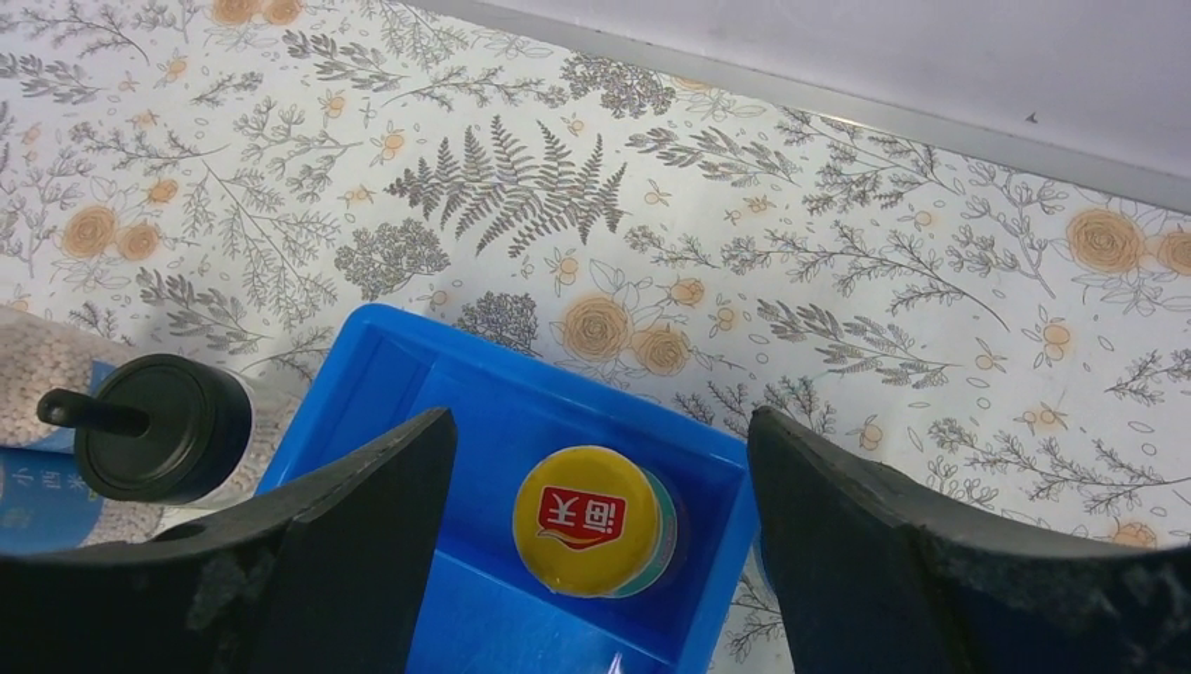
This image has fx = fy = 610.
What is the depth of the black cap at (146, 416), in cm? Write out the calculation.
Physical span ≈ 6.3 cm
Edge pixels: (127, 364), (179, 503)
Apparent span = sqrt((179 - 127)^2 + (503 - 364)^2) = 148 px
Depth = focal length * physical span / apparent span = 610 * 6.3 / 148 = 26.0 cm
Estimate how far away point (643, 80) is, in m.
0.402
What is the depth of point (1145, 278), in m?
0.329
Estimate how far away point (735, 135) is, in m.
0.383
